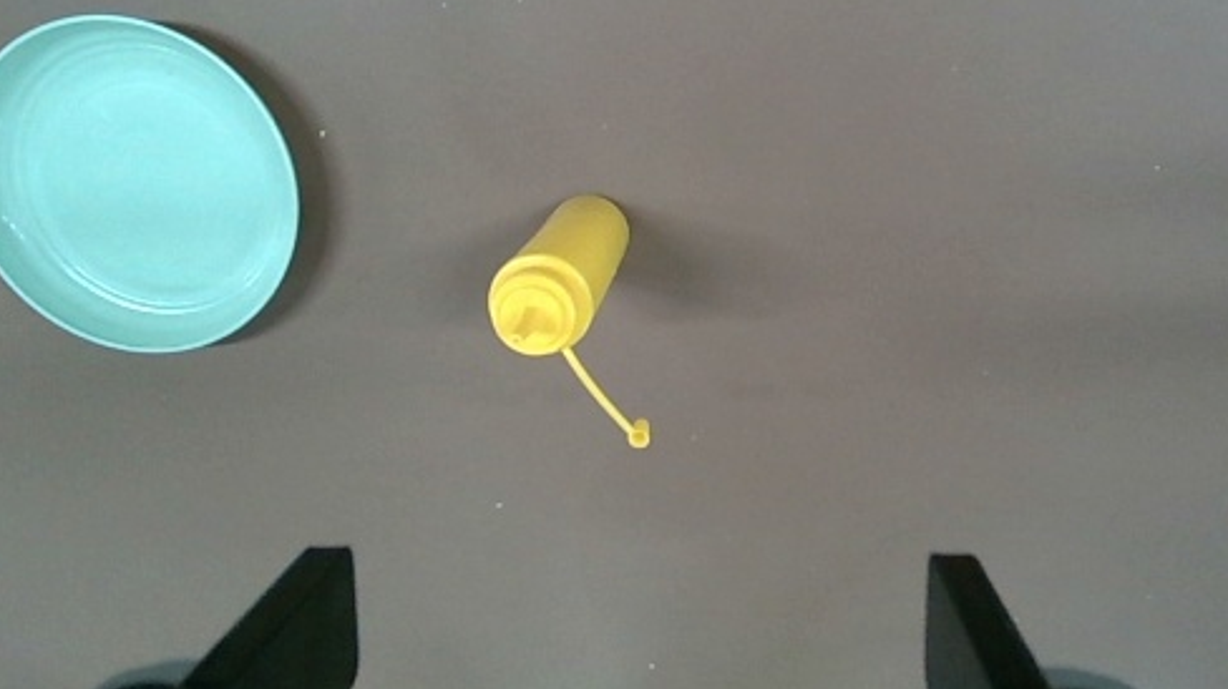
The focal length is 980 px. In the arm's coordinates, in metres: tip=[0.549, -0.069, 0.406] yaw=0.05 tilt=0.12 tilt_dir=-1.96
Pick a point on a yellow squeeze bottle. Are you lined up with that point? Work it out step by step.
Yellow squeeze bottle: pixel (547, 292)
Spot straight below the gripper: (722, 167)
Gap right in the picture ≈ -0.073 m
Gap up in the picture ≈ -0.030 m
Picture right, in the arm's axes = (cos(yaw), sin(yaw)) = (cos(0.05), sin(0.05)) = (0.999, 0.050)
Picture up, in the arm's axes = (-sin(yaw), cos(yaw)) = (-0.050, 0.999)
Move = gap right × picture right + gap up × picture up = -0.073 × (0.999, 0.050) + (-0.030) × (-0.050, 0.999) = (-0.071, -0.034) m
New position = tip + move = (0.549, -0.069) + (-0.071, -0.034) = (0.478, -0.103) m
Distance to move = √((-0.071)² + (-0.034)²) = 0.079 m
Lined up (within 0.02 m)? 0.079 ≥ 0.02, so no
